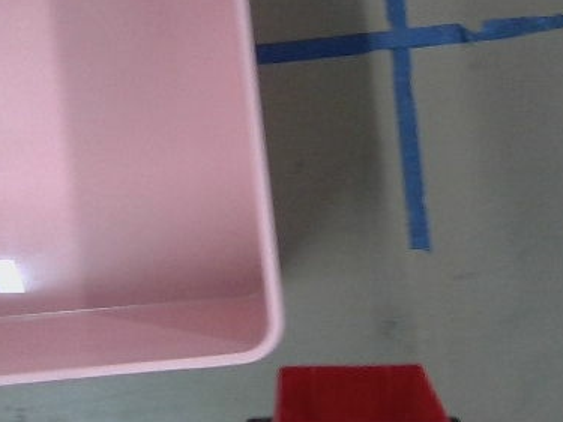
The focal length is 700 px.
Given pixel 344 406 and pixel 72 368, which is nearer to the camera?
pixel 344 406

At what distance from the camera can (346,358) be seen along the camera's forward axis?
0.343m

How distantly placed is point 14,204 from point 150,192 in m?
0.067

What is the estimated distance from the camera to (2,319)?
345 mm

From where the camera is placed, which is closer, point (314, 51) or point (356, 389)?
point (356, 389)

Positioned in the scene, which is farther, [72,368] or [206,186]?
[206,186]

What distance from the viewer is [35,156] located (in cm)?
34.3

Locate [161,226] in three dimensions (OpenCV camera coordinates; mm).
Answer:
(-58, 7, 342)

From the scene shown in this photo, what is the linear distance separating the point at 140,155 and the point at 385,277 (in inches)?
5.26

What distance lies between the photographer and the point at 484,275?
0.340 metres

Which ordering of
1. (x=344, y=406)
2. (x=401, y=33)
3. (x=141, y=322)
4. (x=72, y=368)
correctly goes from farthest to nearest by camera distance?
(x=401, y=33)
(x=141, y=322)
(x=72, y=368)
(x=344, y=406)

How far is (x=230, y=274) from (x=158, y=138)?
0.075 metres

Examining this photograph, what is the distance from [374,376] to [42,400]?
0.836 feet

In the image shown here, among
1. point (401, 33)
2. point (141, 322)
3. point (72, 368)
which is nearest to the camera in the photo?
point (72, 368)

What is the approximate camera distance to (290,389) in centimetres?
13.7

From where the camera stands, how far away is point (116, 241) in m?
0.343

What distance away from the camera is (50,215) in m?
0.343

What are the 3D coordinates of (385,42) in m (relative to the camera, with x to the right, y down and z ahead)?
(0.051, -0.082, 0.340)

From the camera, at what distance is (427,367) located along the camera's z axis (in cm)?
34.2

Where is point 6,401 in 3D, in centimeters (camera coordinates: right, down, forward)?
(-13.5, 9.4, 34.8)

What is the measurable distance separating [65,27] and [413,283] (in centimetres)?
21.1

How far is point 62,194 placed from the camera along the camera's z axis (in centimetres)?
34.3

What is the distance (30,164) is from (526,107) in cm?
24.3
